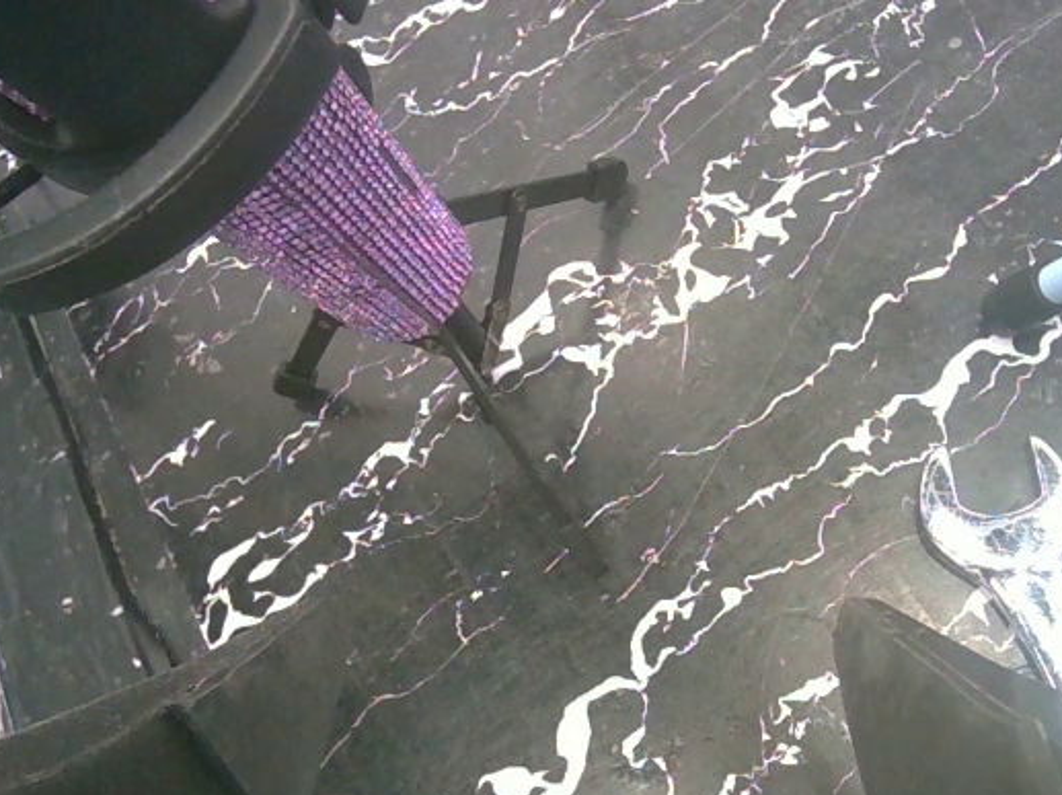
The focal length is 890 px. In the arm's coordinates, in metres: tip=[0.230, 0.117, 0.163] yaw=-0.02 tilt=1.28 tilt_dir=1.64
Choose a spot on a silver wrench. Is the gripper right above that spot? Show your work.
Silver wrench: at (1019, 565)
Where the gripper would land: (723, 735)
Offset right in the picture ~ 0.095 m
Offset up in the picture ~ 0.045 m
Picture right, in the arm's axes = (cos(yaw), sin(yaw)) = (cos(-0.02), sin(-0.02)) = (1.000, -0.020)
Picture up, in the arm's axes = (-sin(yaw), cos(yaw)) = (0.020, 1.000)
Move = offset right * picture right + offset up * picture up = 0.095 * (1.000, -0.020) + 0.045 * (0.020, 1.000) = (0.096, 0.043) m
Goal = tip + move = (0.230, 0.117) + (0.096, 0.043) = (0.326, 0.160) m
Distance to move = sqrt(0.096**2 + 0.043**2) = 0.105 m
Lined up (within 0.02 m)? 0.105 >= 0.02, so no
